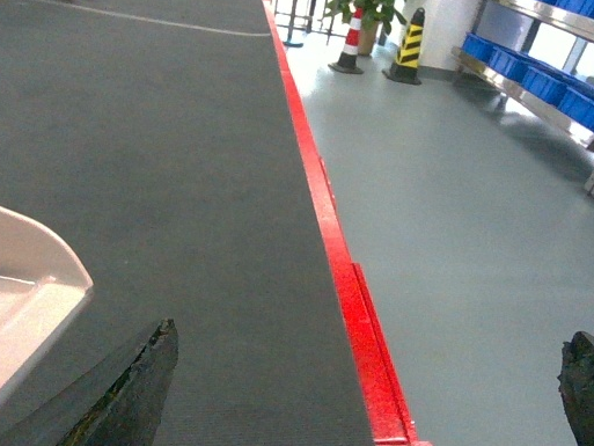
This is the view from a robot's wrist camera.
For the tray at [9, 302] and the red strip at [334, 246], whose distance to the camera is larger?

The red strip.

From the viewpoint of this shot, is the surface at [256, 378] under 70 cm away? Write 1 for yes and 0 for no.

1

depth from camera for the surface at [290, 138]

About 82.0 cm.

When you look at this picture and think about how far things are from the camera, which would you say is nearer, the surface at [33, 209] or the surface at [283, 146]?

The surface at [33, 209].

